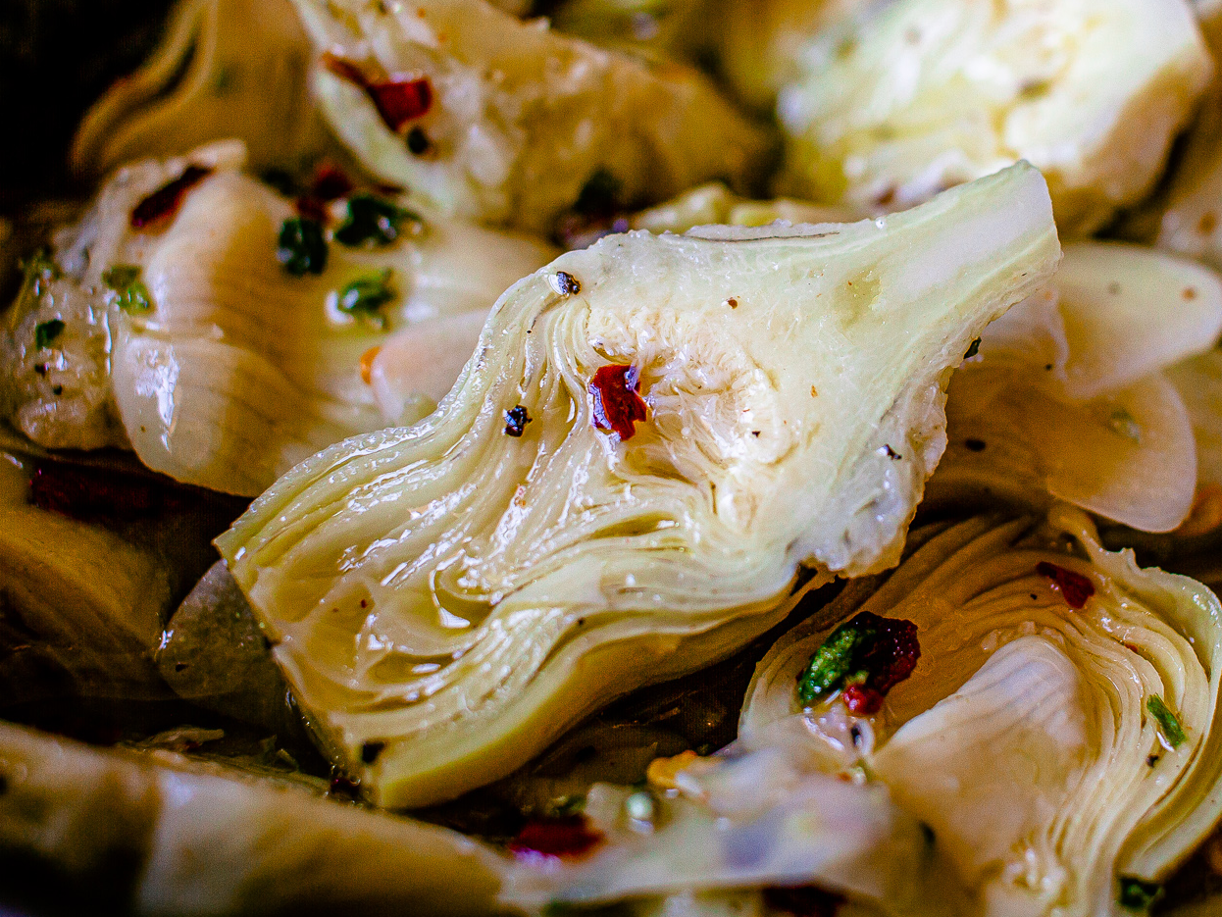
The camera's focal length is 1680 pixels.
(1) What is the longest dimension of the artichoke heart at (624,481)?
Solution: 5.0cm.
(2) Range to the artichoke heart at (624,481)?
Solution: 9.5cm.
